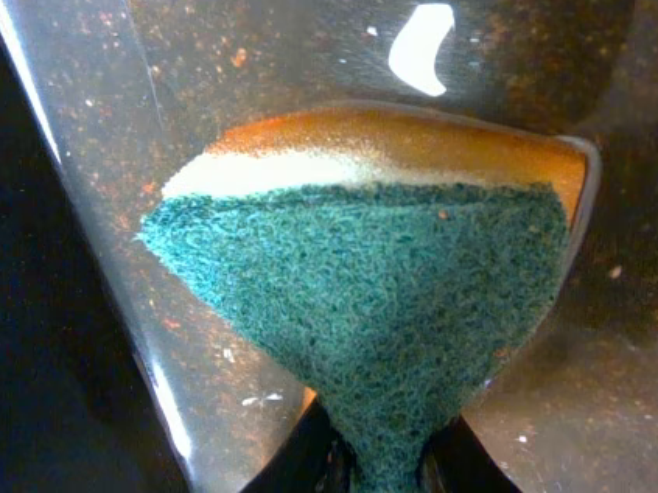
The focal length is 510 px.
<question>how far to the green-and-orange sponge at (372,276) from the fingertips
(Unit: mm) Reply in plain English.</question>
<answer>Close to 40 mm.</answer>
